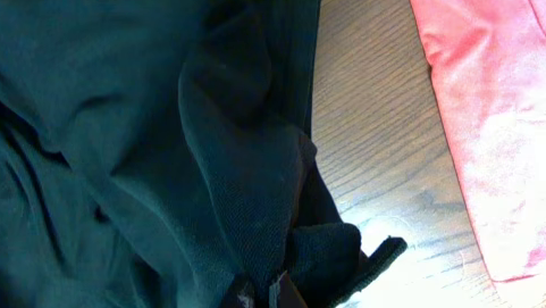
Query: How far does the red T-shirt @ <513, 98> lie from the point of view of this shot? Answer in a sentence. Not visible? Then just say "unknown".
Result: From the lens, the red T-shirt @ <513, 98> is about 30.7 cm away.
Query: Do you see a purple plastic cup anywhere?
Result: no
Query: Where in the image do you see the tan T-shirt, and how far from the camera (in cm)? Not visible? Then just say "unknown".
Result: unknown
